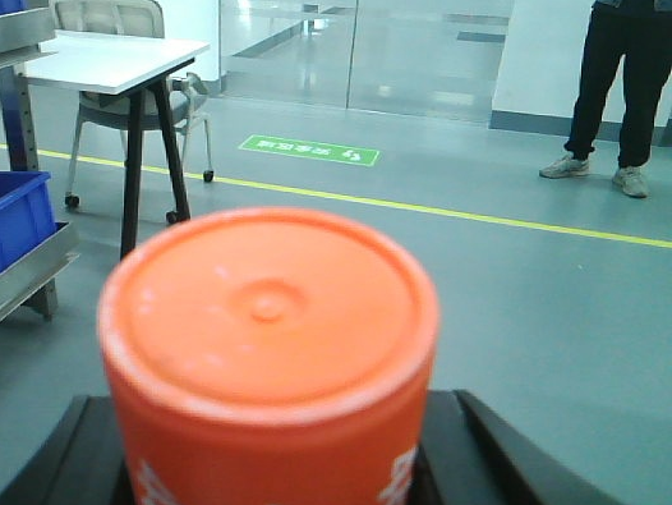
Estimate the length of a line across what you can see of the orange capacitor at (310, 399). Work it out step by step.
Real span ≈ 3.9 cm
Endpoints: (114, 399), (426, 399)
Span in the image = 426 - 114 = 312 px
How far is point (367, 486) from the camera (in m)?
0.077
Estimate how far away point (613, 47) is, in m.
2.811
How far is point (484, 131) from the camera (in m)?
3.828
